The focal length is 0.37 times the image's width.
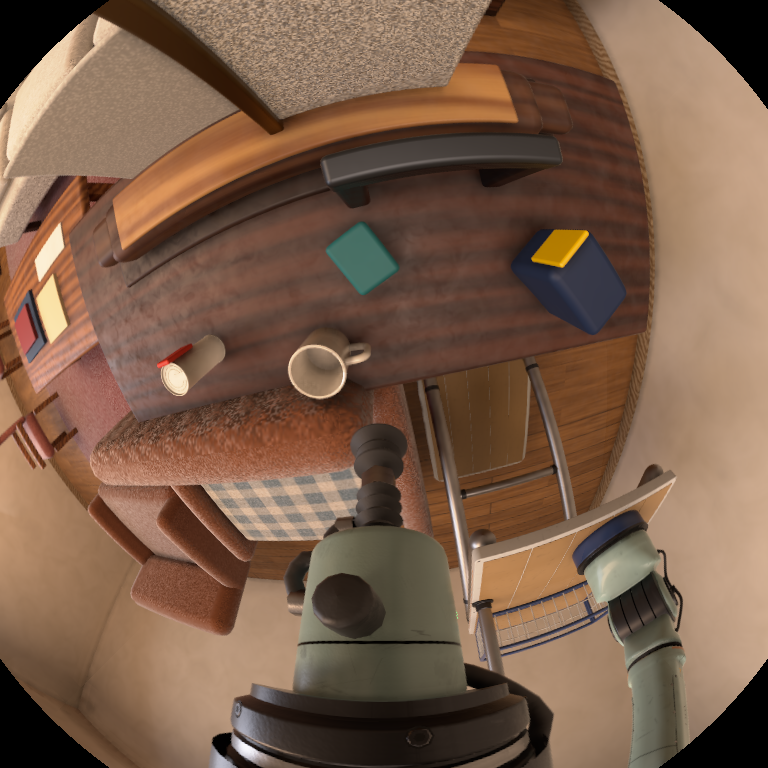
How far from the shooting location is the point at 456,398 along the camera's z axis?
1.200m

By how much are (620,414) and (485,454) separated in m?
1.099

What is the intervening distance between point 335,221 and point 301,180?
8.6 centimetres

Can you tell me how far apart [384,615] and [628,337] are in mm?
1853

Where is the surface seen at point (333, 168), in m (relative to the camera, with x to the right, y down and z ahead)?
(-0.046, -0.195, 0.203)

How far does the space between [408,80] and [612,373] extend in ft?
5.795

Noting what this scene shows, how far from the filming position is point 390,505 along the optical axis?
0.088m

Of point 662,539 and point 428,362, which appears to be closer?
point 428,362

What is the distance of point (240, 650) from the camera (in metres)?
1.633

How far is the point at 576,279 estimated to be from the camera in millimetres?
285

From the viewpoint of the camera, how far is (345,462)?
0.427 meters

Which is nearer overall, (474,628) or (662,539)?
(474,628)

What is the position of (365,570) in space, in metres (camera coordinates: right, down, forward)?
(-0.004, 0.041, 0.053)

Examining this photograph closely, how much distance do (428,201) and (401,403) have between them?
46.4 cm

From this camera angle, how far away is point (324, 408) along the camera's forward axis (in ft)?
1.379

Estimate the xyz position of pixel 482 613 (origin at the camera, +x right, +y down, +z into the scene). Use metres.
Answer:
(0.219, 0.510, 0.461)

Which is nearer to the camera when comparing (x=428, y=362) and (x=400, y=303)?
(x=400, y=303)

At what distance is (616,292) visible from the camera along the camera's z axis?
289 millimetres

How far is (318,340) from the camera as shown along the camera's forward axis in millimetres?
390

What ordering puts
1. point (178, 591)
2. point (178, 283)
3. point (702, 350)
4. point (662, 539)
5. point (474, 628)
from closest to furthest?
1. point (178, 283)
2. point (474, 628)
3. point (702, 350)
4. point (662, 539)
5. point (178, 591)

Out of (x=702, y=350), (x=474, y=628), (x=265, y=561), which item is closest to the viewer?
(x=474, y=628)

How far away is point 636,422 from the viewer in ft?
4.369

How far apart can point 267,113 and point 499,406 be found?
1.286 metres
